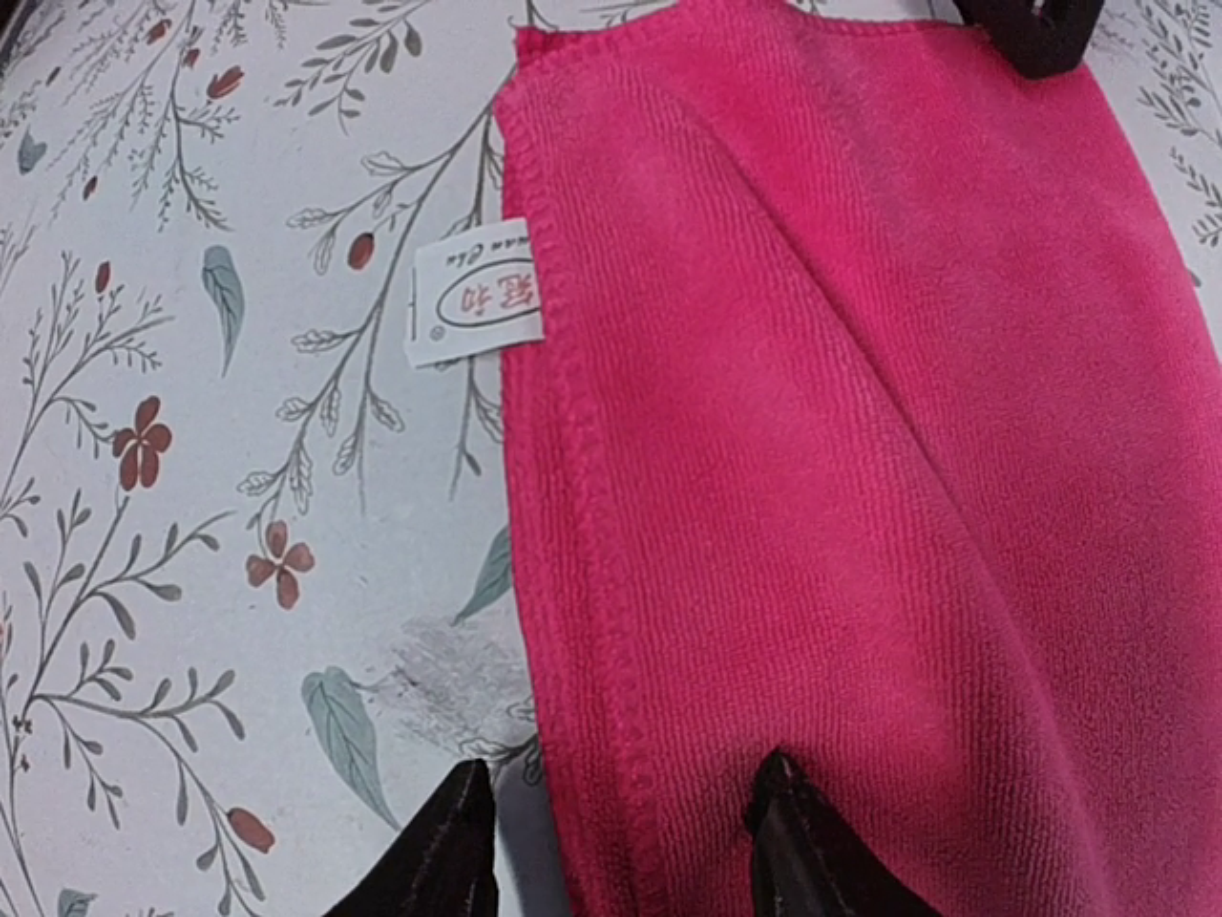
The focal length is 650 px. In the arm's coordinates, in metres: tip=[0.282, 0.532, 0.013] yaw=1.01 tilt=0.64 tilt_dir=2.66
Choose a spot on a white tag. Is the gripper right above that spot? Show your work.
White tag: pixel (474, 302)
Going straight down, the gripper lands at: (622, 787)
Gap right in the image ≈ -0.025 m
Gap up in the image ≈ 0.083 m
Image right, in the arm's axes = (cos(yaw), sin(yaw)) = (cos(1.01), sin(1.01)) = (0.532, 0.847)
Image up, in the arm's axes = (-sin(yaw), cos(yaw)) = (-0.847, 0.532)
Move = gap right · image right + gap up · image up = -0.025 · (0.532, 0.847) + 0.083 · (-0.847, 0.532) = (-0.084, 0.023) m
New position = tip + move = (0.282, 0.532) + (-0.084, 0.023) = (0.198, 0.555) m
Distance to move = √((-0.084)² + 0.023²) = 0.087 m
Lined up (within 0.02 m)? 0.087 ≥ 0.02, so no
